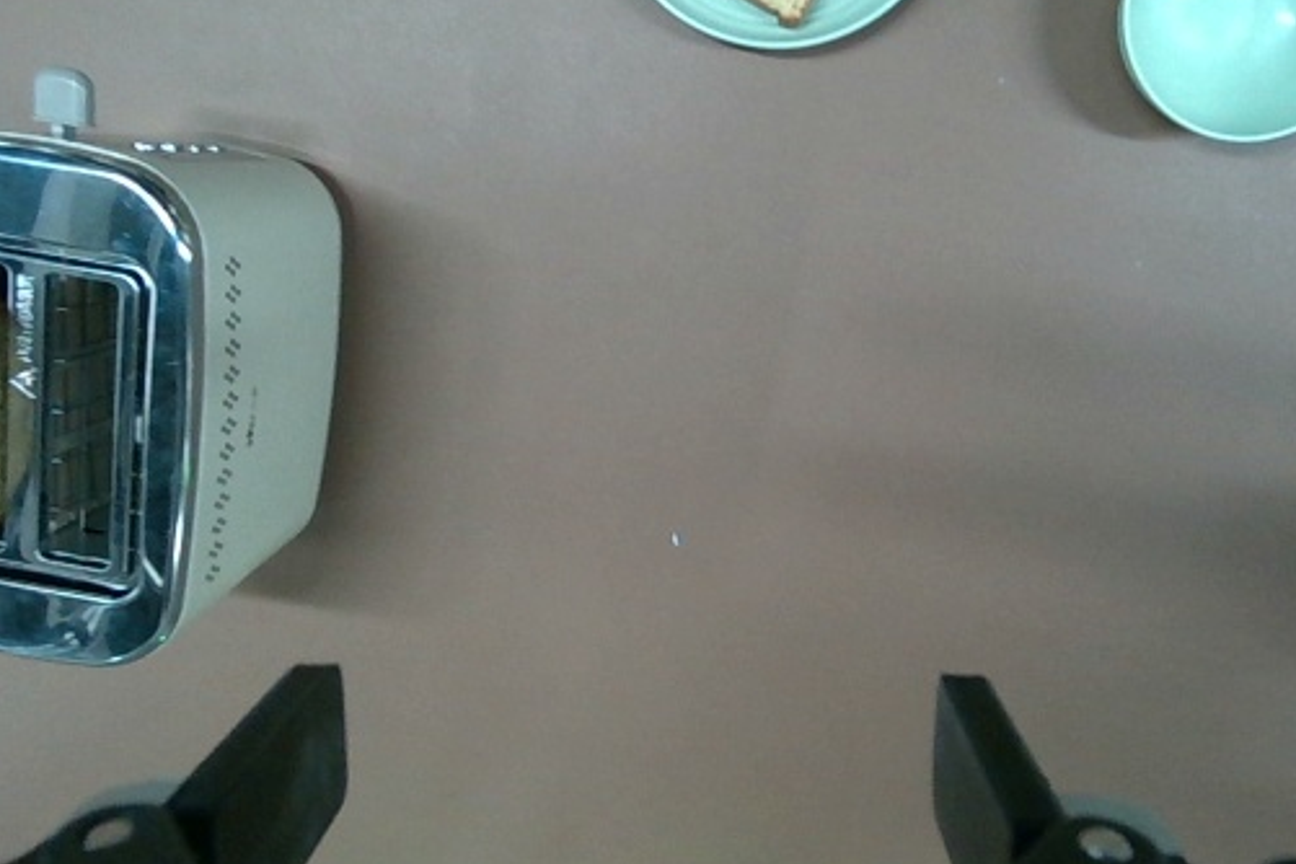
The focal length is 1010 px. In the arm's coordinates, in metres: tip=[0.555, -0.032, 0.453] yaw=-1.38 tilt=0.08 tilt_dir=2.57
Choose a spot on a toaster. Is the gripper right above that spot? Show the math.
Toaster: pixel (115, 399)
Where the gripper would land: (728, 342)
Error right in the image ≈ -0.295 m
Error up in the image ≈ -0.002 m
Image right, in the arm's axes = (cos(yaw), sin(yaw)) = (cos(-1.38), sin(-1.38)) = (0.190, -0.982)
Image up, in the arm's axes = (-sin(yaw), cos(yaw)) = (0.982, 0.190)
Move = error right * image right + error up * image up = -0.295 * (0.190, -0.982) + (-0.002) * (0.982, 0.190) = (-0.058, 0.289) m
New position = tip + move = (0.555, -0.032) + (-0.058, 0.289) = (0.497, 0.257) m
Length of the move = sqrt((-0.058)^2 + 0.289^2) = 0.295 m
Lined up (within 0.02 m)? 0.295 >= 0.02, so no
